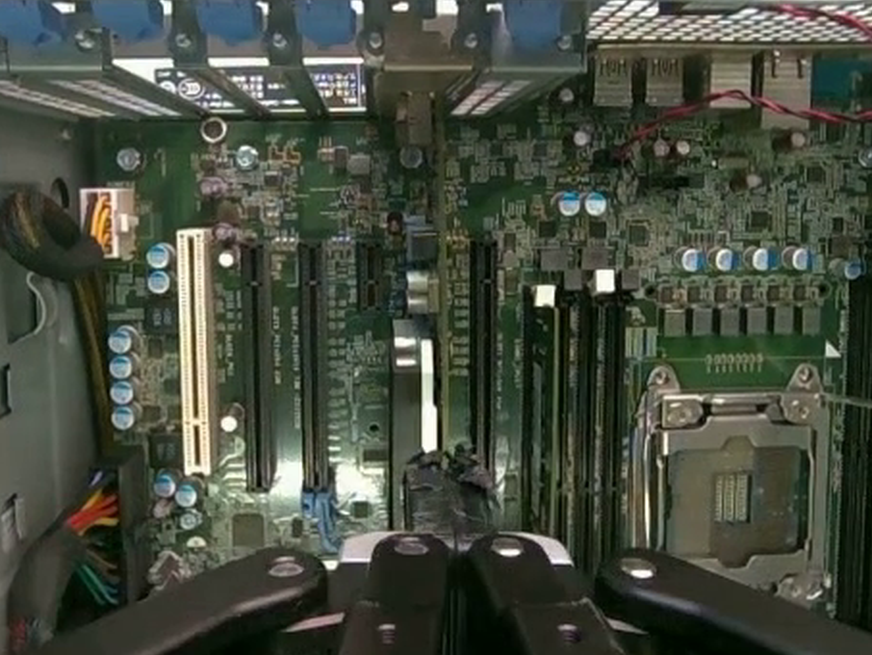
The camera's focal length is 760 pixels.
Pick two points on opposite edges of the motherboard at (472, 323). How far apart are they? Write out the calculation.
Physical size ≈ 27.5 cm
Endpoints: (109, 317), (850, 330)
Size in the image = √((850 − 109)² + (330 − 317)²) = 741 px
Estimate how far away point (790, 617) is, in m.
0.089
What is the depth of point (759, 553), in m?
0.287
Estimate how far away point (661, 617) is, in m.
0.093
